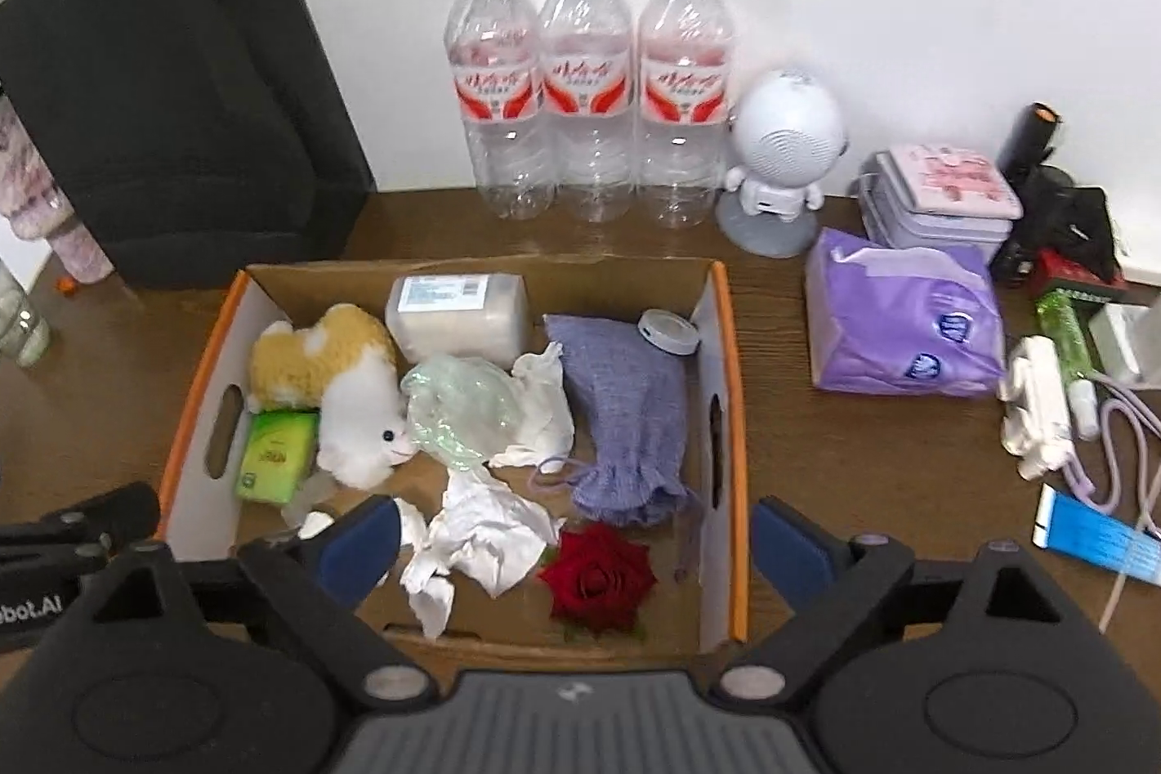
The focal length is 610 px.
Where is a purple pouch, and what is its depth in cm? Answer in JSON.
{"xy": [628, 418], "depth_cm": 32.2}
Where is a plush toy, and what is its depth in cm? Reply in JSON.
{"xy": [347, 402], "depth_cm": 34.3}
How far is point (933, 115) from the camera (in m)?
0.388
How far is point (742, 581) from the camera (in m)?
0.256
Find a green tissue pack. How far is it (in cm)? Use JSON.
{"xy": [275, 443], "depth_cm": 36.0}
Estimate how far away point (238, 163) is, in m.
0.346
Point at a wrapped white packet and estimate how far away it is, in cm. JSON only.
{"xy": [457, 315], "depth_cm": 35.4}
